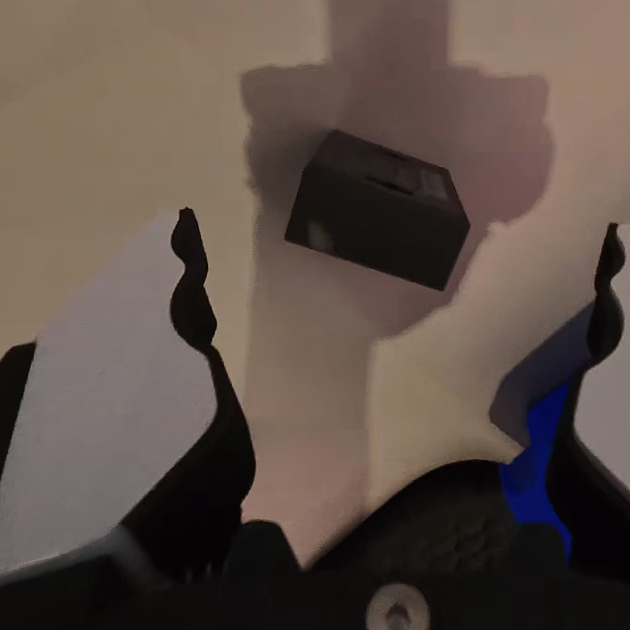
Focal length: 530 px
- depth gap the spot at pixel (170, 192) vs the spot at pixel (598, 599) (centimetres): 19.8
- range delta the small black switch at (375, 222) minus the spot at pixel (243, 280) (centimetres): -10.8
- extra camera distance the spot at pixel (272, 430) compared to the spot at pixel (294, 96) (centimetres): 8.5
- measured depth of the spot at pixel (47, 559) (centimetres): 6.5
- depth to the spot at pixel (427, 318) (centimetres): 25.9
